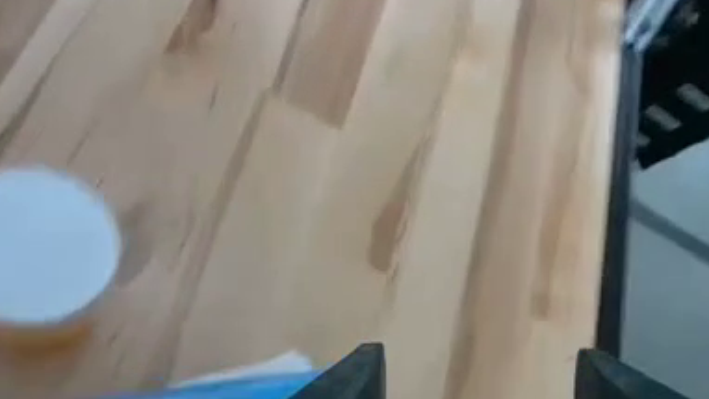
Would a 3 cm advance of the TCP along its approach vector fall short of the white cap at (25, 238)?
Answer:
yes
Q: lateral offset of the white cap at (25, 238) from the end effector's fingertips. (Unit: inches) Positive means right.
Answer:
-4.8
